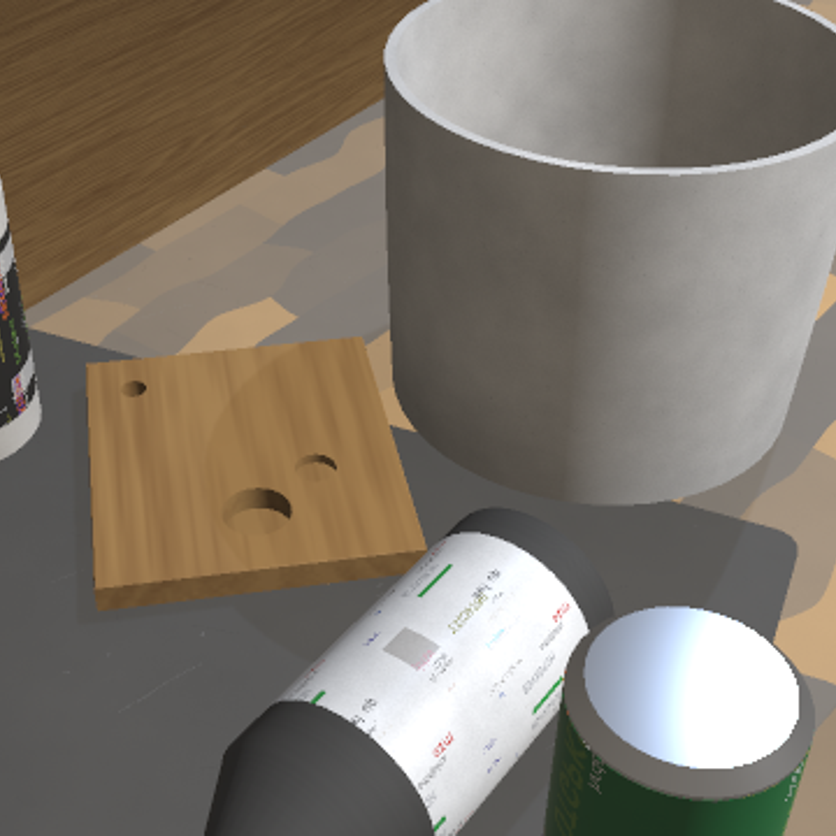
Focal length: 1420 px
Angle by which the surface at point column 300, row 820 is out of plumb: 56°
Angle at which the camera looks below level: 38°
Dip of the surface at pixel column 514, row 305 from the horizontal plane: 88°
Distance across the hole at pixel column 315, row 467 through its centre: 1.6 cm
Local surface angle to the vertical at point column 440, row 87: 1°
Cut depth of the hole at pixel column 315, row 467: 0.4 cm
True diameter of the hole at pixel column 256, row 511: 2.6 cm
